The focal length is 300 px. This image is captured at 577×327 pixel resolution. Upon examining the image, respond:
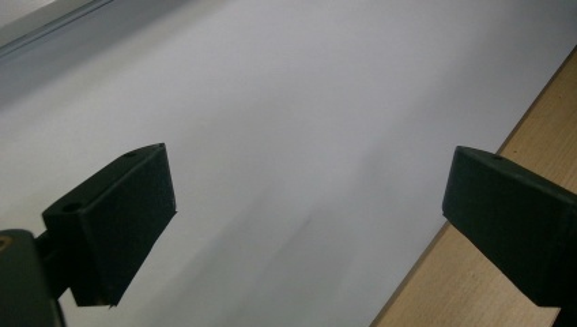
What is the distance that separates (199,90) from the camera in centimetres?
16.9

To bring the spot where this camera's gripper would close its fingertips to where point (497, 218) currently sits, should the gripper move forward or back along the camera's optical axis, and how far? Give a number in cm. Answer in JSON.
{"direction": "back", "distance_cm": 3.5}

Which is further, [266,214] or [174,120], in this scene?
[174,120]

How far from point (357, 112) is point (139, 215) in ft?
0.400

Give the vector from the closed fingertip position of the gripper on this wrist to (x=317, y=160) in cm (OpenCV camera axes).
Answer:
(0.5, -0.4, 3.6)

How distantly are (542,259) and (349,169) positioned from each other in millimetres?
87

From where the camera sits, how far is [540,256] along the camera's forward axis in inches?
2.57

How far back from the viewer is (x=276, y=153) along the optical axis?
5.90 inches

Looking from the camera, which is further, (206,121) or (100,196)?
(206,121)

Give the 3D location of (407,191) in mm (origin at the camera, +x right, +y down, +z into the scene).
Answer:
(57, 13, 140)

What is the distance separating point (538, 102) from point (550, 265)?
14.6cm

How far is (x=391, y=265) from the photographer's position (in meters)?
0.124

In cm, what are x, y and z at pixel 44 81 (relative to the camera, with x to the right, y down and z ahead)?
(-14.4, -4.9, 17.2)

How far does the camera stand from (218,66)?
178mm

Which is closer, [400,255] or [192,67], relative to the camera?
[400,255]

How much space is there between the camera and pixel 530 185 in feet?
0.221

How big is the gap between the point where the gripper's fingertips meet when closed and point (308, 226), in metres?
0.033

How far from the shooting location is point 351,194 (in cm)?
13.9

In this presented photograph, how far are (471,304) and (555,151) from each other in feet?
0.316

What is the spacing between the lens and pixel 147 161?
0.260 ft

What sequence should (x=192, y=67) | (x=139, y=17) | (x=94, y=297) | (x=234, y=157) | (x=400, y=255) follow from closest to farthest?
(x=94, y=297)
(x=400, y=255)
(x=234, y=157)
(x=192, y=67)
(x=139, y=17)

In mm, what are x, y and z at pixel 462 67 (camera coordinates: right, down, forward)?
(105, -58, 178)

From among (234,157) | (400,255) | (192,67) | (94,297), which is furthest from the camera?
(192,67)

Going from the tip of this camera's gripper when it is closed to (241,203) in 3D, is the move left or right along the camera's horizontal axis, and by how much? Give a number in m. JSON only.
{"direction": "left", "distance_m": 0.032}

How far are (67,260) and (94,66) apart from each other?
0.525 ft

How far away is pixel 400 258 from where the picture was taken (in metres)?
0.125

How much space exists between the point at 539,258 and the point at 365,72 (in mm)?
133
